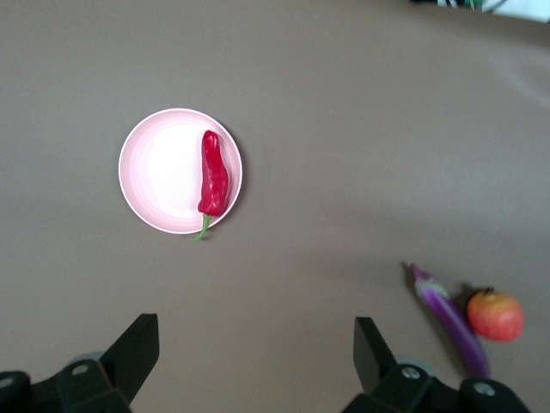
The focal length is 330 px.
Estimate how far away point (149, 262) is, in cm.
56.9
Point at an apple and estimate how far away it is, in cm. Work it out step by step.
Location: (495, 315)
Opposite edges: (491, 339), (498, 292)
Size in the image = sqrt((498 - 491)^2 + (339 - 292)^2) = 48 px
Real size: about 7.6 cm
Depth = focal length * real size / size in the image = 330 * 7.6 / 48 = 52.2 cm
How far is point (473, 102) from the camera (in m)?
0.539
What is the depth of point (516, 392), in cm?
58.2
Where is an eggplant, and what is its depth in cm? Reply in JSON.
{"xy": [451, 314], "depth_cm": 53.3}
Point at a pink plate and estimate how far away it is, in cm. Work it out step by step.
Location: (163, 172)
Opposite edges: (124, 194), (236, 146)
Size in the image = sqrt((236 - 124)^2 + (194 - 146)^2) = 122 px
Real size: about 19.7 cm
Depth = focal length * real size / size in the image = 330 * 19.7 / 122 = 53.3 cm
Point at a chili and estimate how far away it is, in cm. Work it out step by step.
Location: (212, 175)
Opposite edges: (202, 184), (227, 186)
Size in the image = sqrt((227 - 202)^2 + (186 - 184)^2) = 25 px
Real size: about 4.0 cm
Depth = focal length * real size / size in the image = 330 * 4.0 / 25 = 52.8 cm
